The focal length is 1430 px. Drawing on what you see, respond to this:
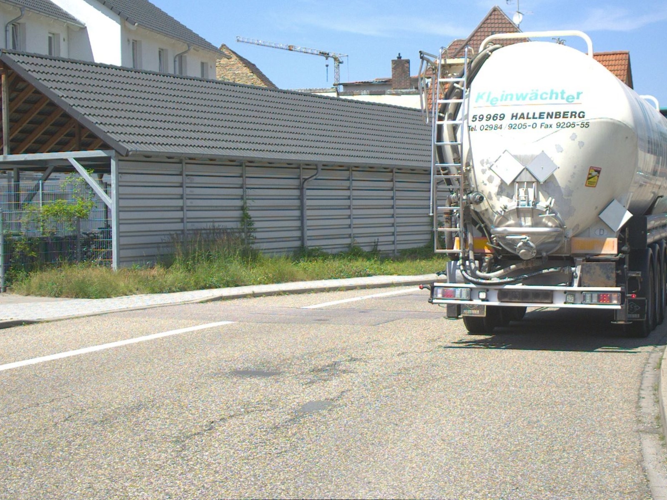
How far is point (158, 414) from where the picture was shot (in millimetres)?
11387

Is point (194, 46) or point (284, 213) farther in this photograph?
point (194, 46)

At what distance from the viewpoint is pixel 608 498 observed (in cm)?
817

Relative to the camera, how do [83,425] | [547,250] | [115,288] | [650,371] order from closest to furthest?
[83,425] → [650,371] → [547,250] → [115,288]

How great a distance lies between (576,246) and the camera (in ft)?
56.4

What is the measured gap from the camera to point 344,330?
2010cm

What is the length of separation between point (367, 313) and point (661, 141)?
6731mm

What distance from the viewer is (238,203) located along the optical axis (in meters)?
31.9

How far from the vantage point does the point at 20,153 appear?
2943cm

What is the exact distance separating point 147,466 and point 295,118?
2835 centimetres

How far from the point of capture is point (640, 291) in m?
18.4

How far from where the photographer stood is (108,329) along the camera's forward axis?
2005 centimetres

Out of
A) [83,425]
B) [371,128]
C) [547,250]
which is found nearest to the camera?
[83,425]

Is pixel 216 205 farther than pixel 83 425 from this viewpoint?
Yes

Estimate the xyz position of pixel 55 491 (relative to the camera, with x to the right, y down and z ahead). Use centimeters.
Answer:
(-159, 137, 815)

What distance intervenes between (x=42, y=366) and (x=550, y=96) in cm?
659

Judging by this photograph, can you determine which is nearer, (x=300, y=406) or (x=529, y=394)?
(x=300, y=406)

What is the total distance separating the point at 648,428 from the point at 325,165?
25.1m

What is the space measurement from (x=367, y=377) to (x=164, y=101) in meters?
18.6

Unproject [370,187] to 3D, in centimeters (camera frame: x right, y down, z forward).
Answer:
(98, -165, 3783)

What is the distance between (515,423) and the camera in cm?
1118

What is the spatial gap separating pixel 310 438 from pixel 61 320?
456 inches

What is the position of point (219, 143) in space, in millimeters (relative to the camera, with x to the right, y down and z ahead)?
(-2494, -2322, 31211)
